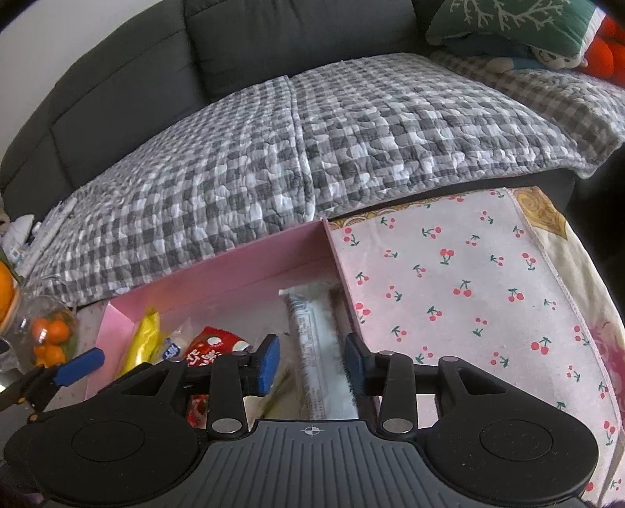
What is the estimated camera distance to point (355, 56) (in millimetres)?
525

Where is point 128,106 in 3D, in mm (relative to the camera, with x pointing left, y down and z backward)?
(506, -448, -587)

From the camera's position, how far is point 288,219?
263mm

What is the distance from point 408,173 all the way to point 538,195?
5.67 inches

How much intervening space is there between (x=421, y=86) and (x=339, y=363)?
1.188 ft

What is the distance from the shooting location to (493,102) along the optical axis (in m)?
0.26

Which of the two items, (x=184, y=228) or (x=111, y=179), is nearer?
(x=184, y=228)

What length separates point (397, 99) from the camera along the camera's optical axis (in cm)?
29.4

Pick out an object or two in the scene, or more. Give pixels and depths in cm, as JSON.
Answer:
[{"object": "silver bar", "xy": [313, 352], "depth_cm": 16.6}, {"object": "yellow packet", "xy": [147, 344], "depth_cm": 22.5}, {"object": "box", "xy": [234, 270], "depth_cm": 25.3}]

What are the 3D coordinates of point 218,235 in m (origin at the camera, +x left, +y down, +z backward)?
(0.094, -0.035, -0.277)

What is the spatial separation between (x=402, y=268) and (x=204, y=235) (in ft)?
0.63

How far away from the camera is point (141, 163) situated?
0.49 m

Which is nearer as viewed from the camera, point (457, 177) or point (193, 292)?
point (457, 177)

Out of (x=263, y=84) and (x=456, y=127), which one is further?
(x=263, y=84)

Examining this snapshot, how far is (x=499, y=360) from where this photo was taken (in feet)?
0.52

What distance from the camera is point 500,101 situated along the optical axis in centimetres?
26.0

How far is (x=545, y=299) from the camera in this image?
0.552 ft

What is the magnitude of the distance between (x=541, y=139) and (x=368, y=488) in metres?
0.35
